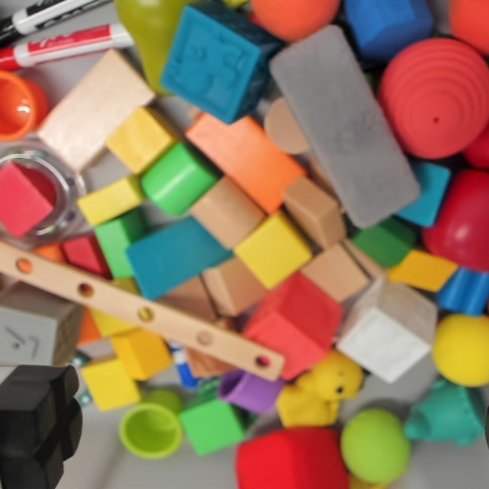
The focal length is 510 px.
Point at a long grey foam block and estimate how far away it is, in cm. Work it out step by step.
Pixel: (318, 75)
Edges: (300, 40), (392, 213)
Apparent size = √((392 - 300)² + (213 - 40)²) = 196 px
Physical size ≈ 13.0 cm
Depth = focal length × physical size / apparent size = 510 × 13.0 / 196 = 33.8 cm
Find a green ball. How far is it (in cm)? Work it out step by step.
Pixel: (375, 447)
Edges: (341, 445), (410, 445)
Apparent size = 410 - 341 = 69 px
Physical size ≈ 6.0 cm
Depth = focal length × physical size / apparent size = 510 × 6.0 / 69 = 44.3 cm
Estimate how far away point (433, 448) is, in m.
0.483
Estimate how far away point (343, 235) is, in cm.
41.7
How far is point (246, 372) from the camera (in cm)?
45.9
